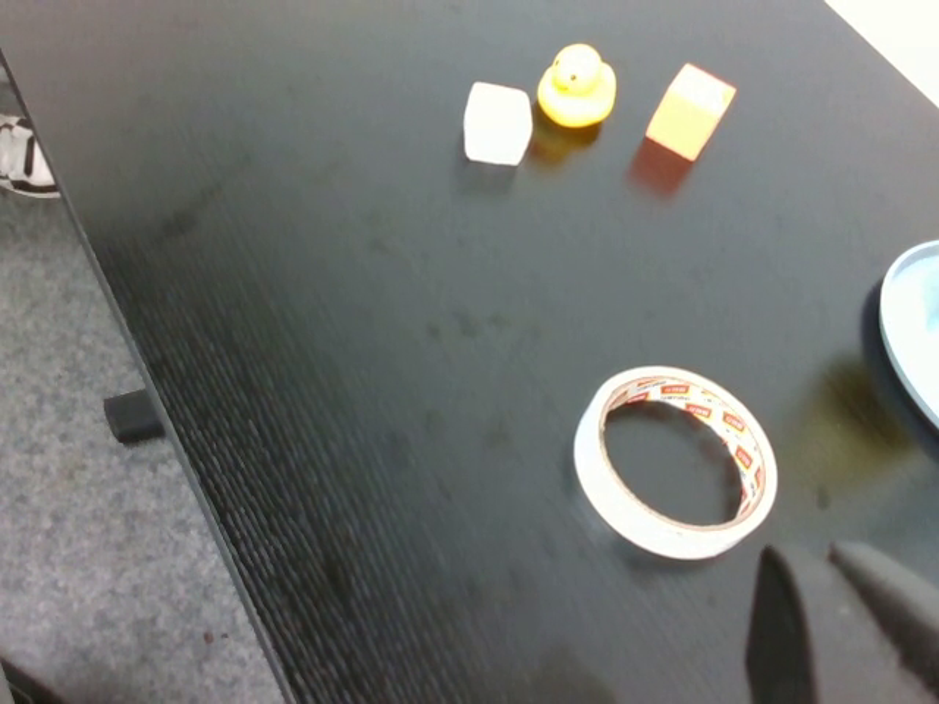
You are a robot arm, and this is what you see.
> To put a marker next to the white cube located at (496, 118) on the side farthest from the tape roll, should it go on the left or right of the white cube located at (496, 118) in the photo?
left
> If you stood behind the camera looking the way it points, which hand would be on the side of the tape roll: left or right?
right
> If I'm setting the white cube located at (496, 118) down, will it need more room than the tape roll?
no
